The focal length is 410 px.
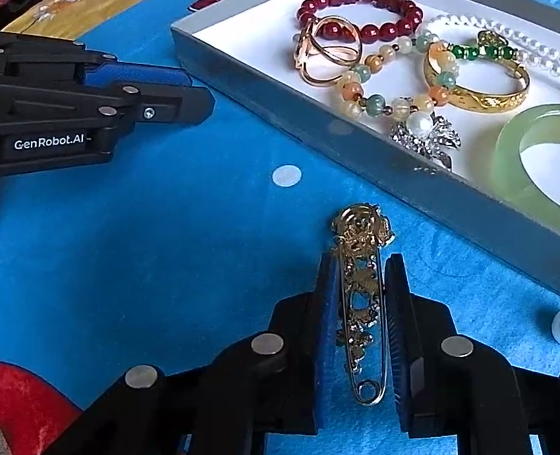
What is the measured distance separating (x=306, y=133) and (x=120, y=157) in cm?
10.0

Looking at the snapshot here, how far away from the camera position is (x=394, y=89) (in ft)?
0.634

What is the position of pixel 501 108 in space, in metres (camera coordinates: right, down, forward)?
(0.106, -0.056, 0.169)

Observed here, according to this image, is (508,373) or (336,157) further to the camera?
(336,157)

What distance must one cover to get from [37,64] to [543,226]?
22.5cm

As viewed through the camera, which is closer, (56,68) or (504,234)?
(504,234)

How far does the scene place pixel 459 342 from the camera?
0.239 feet

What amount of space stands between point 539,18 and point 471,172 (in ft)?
0.459

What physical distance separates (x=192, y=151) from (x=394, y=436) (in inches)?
5.94

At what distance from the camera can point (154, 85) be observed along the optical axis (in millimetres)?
169

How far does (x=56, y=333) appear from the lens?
0.145 metres

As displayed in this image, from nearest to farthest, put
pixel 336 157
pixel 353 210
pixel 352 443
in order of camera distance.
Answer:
pixel 352 443 → pixel 353 210 → pixel 336 157

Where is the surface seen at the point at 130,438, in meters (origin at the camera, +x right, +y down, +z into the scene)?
(-0.027, 0.036, 0.059)

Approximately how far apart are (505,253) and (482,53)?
131 millimetres

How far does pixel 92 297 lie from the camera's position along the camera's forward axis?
152 mm

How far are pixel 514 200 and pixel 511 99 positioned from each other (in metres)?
0.072

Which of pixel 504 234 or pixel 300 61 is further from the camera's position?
pixel 300 61

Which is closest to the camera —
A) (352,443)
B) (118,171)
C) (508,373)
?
(508,373)

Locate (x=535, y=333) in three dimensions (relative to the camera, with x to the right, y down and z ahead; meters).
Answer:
(0.082, 0.039, 0.112)

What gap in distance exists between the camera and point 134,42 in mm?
282

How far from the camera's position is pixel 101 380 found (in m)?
0.131

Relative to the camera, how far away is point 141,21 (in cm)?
30.8

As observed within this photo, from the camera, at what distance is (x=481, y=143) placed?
0.533 feet
